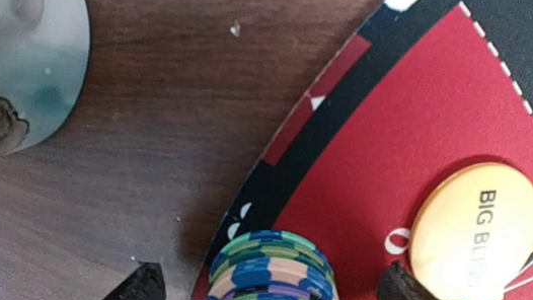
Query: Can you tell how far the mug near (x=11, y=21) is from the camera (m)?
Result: 0.062 metres
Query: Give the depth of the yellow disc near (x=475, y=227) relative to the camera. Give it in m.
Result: 0.088 metres
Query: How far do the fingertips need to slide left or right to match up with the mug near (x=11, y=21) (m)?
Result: 0.060 metres left
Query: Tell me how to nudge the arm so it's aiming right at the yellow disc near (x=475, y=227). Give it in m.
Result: 0.063 metres right; 0.017 metres up
